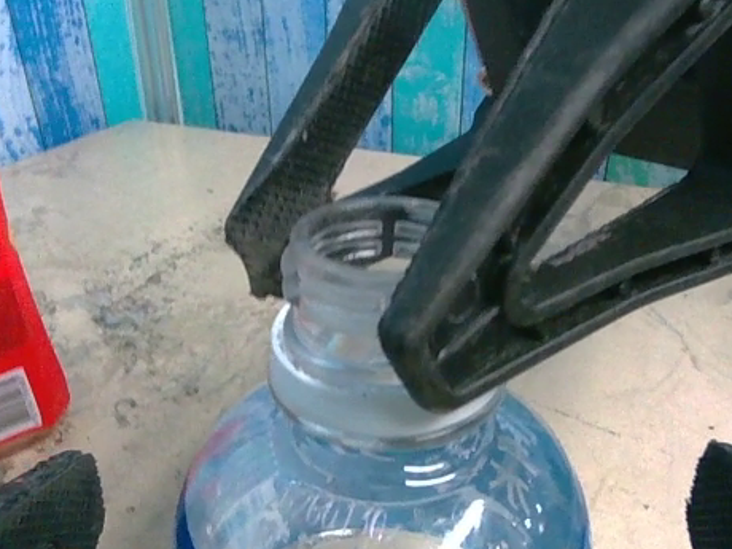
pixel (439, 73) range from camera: 672 mm
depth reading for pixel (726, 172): 88 mm
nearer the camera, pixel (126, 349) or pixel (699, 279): Pixel (699, 279)
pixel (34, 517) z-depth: 77 mm
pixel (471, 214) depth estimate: 60 mm
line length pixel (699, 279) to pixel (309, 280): 53 mm
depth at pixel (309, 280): 70 mm
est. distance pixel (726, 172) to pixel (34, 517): 104 mm
